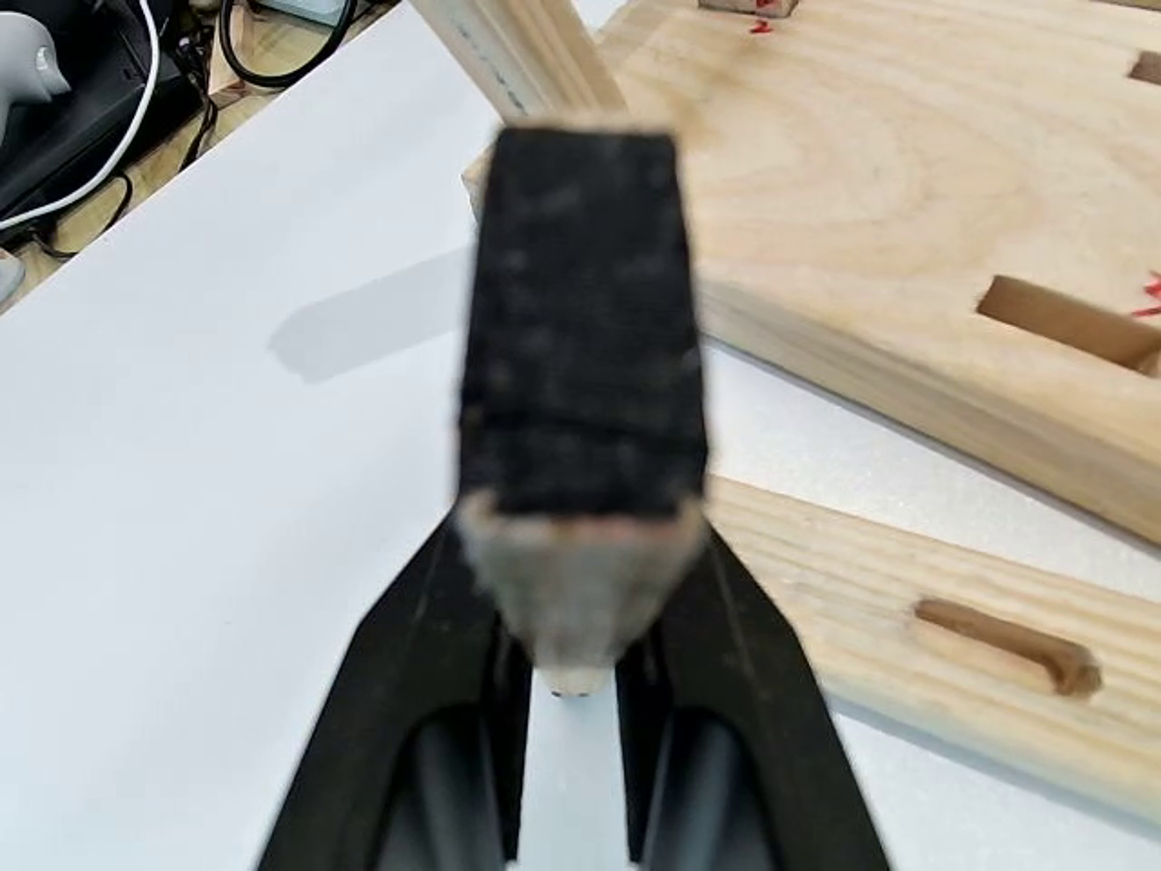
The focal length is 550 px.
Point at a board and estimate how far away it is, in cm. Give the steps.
Location: (1025, 657)
Edge pixels: (913, 726), (965, 550)
Size in the image = √((965 - 913)² + (726 - 550)²) = 184 px
Actual size ≈ 3.9 cm
Distance = focal length × actual size / size in the image = 550 × 3.9 / 184 = 11.7 cm
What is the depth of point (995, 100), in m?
0.150
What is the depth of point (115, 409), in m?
0.243
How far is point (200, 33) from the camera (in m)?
0.387
